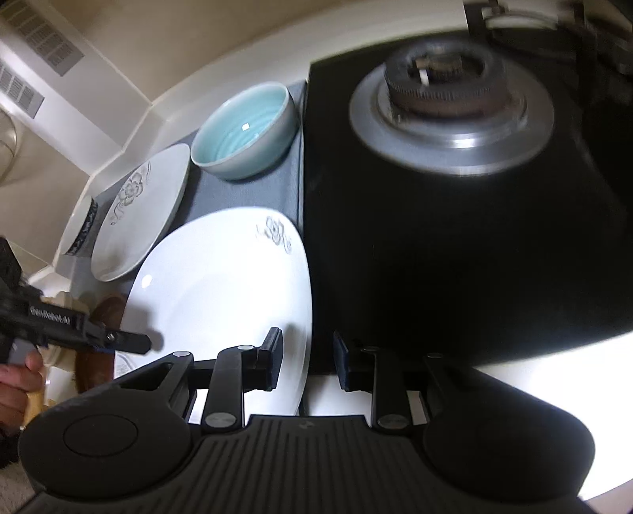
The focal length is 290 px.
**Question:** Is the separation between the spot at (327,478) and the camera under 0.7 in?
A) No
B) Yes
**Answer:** A

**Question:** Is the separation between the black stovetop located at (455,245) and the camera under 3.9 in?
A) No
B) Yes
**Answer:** A

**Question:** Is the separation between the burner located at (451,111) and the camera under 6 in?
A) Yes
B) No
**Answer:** B

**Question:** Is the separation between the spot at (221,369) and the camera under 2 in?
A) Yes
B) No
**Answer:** B

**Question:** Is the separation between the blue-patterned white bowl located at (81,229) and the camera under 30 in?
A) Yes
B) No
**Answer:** A

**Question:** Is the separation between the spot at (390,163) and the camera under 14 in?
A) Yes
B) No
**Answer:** A

